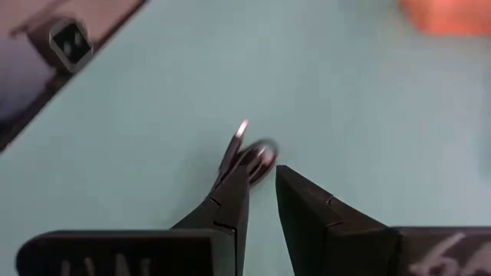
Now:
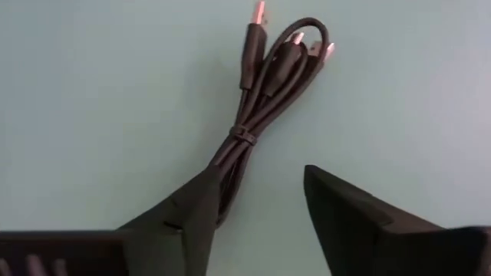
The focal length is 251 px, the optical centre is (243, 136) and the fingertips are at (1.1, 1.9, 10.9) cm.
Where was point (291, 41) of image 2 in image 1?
[258, 146]
